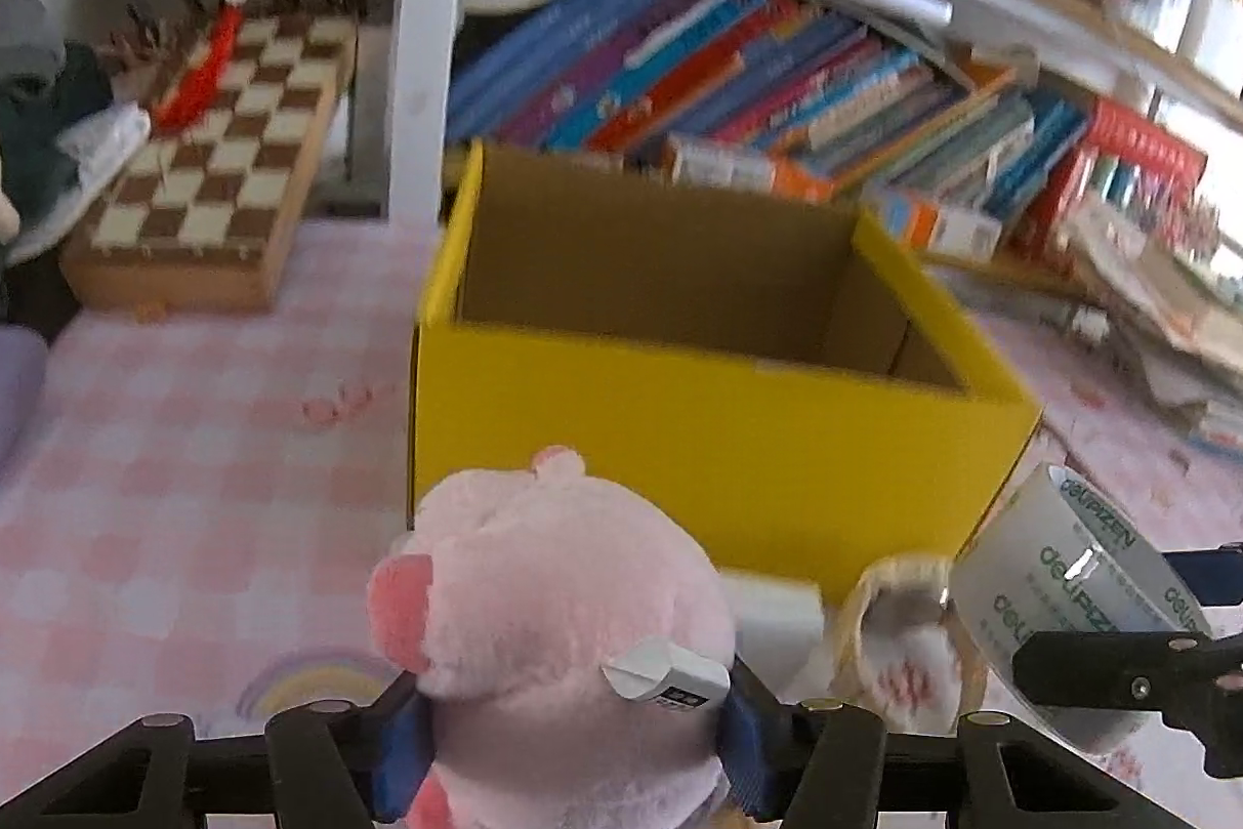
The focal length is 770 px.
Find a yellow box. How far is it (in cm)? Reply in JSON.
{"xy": [712, 436], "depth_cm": 26.5}
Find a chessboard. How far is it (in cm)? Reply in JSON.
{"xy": [220, 169], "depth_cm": 43.3}
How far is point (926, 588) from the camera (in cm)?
29.8
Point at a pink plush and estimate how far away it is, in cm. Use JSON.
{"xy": [553, 670], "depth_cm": 11.7}
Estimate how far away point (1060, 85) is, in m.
0.655
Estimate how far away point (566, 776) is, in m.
0.121
